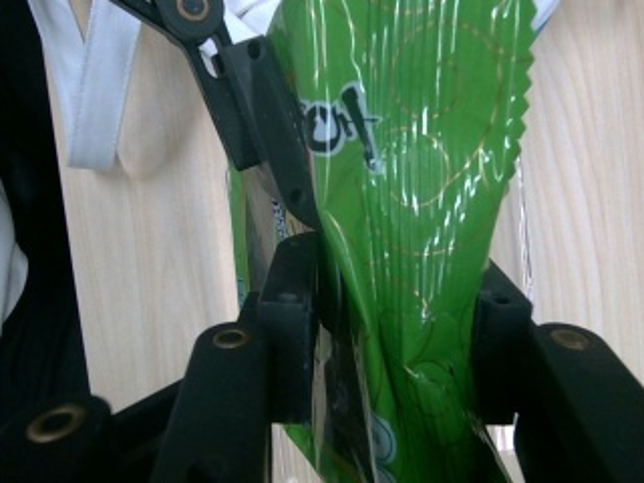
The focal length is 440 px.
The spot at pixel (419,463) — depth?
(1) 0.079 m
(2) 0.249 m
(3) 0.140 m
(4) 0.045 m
1
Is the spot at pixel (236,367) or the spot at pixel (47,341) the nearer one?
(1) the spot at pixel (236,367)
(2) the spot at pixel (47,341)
1
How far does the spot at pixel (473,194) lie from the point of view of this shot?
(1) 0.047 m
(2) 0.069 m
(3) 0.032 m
2
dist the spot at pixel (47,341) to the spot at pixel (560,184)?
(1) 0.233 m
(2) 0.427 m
2
